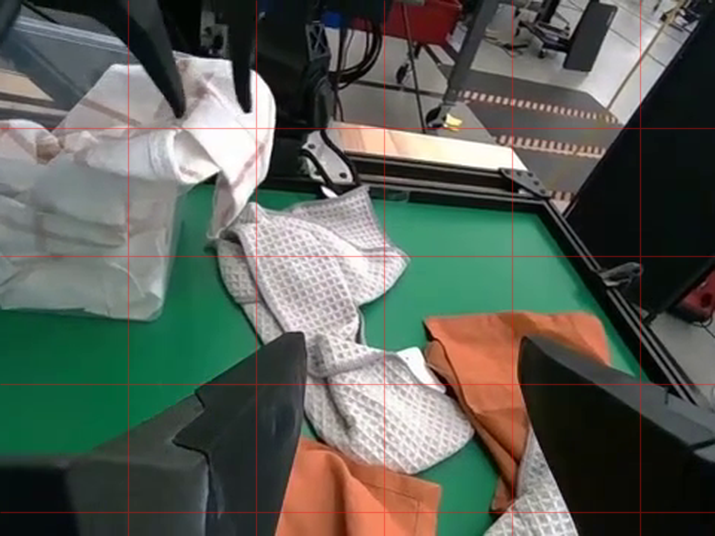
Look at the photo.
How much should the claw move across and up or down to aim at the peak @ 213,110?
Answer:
Left 108 millimeters, up 43 millimeters
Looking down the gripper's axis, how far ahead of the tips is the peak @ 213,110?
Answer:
Approx. 209 millimeters
